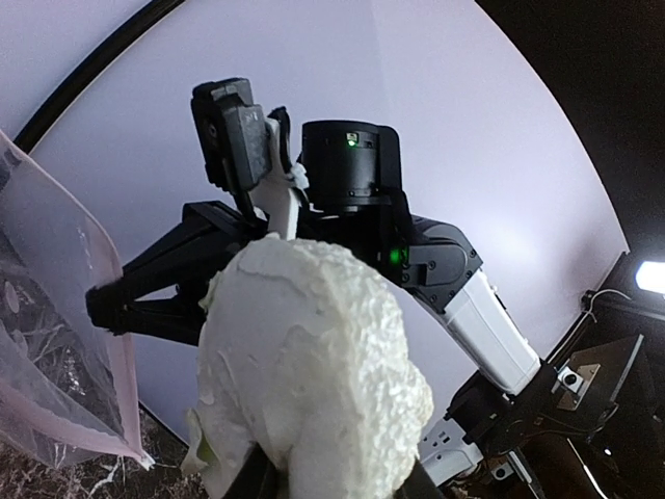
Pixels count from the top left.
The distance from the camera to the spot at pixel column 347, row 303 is 2.7 inches.
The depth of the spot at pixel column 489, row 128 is 23.0 inches.
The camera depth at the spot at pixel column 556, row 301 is 25.1 inches.
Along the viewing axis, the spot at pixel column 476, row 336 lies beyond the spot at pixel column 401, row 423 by 9.1 inches.
